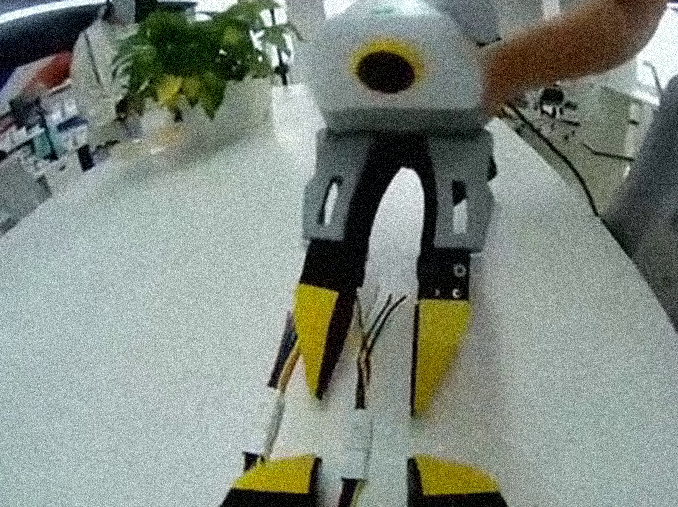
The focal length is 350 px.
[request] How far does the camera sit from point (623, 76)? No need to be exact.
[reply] 2.86 m
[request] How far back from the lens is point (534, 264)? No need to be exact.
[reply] 0.22 m
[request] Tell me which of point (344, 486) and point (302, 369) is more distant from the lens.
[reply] Point (302, 369)
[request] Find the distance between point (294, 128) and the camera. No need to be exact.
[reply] 0.67 m
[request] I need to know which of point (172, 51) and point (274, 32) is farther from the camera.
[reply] Point (274, 32)
